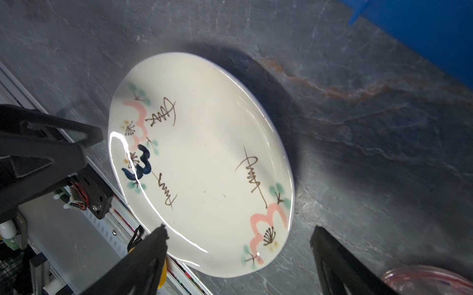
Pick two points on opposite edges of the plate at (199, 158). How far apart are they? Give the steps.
Real size ≈ 18.8 cm
Opposite edges: (156, 55), (244, 274)
Apparent size = √((244 − 156)² + (274 − 55)²) = 236 px
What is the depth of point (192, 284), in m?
0.237
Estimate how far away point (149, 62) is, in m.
0.131
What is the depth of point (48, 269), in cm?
51.9
